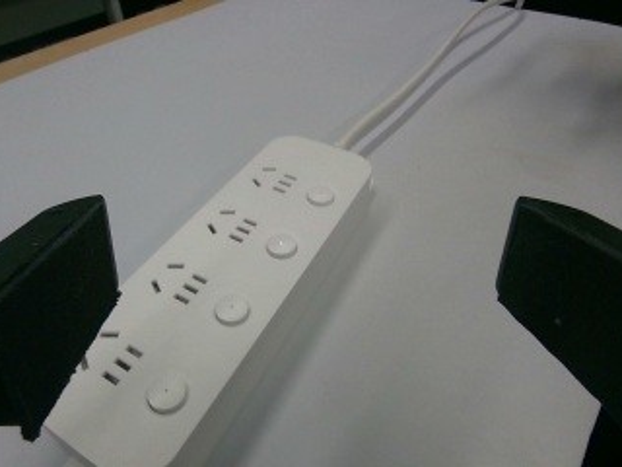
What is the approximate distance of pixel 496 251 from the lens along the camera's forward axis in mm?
245

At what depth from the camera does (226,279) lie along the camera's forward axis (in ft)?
0.610

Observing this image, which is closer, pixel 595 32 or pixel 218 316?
pixel 218 316

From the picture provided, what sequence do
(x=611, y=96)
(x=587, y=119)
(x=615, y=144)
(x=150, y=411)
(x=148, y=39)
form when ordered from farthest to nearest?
1. (x=148, y=39)
2. (x=611, y=96)
3. (x=587, y=119)
4. (x=615, y=144)
5. (x=150, y=411)

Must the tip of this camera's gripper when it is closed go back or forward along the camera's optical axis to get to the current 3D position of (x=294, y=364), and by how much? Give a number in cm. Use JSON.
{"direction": "forward", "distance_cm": 7.8}

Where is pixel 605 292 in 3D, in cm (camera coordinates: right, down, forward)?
(4.8, 1.0, 7.2)

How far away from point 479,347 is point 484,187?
12.4 centimetres

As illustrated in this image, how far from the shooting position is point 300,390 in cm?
18.2

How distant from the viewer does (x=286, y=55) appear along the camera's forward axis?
1.428 feet

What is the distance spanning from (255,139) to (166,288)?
0.173m

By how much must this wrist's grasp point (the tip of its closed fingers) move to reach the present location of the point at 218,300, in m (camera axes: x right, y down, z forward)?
(-0.040, 0.022, 0.065)

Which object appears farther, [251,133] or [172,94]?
[172,94]

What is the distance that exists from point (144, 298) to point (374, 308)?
0.362 feet

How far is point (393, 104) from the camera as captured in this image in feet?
1.088

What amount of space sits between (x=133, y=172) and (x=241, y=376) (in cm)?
18.9

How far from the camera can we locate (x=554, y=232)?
0.266ft

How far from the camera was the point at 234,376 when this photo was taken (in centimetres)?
15.9

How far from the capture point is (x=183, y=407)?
145 mm

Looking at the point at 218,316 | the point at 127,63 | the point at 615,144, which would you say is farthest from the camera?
the point at 127,63

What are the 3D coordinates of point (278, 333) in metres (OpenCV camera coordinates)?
(-0.015, 0.045, 0.187)

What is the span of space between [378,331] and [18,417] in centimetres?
16.5

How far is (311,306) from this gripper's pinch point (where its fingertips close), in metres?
0.105

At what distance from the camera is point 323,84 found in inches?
15.31

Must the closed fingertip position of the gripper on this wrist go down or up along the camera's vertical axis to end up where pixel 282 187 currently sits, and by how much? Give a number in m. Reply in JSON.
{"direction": "up", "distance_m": 0.032}

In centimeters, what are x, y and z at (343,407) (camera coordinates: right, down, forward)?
(1.3, 7.3, 17.7)

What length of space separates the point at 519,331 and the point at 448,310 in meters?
0.033

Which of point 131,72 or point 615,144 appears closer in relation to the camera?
point 615,144
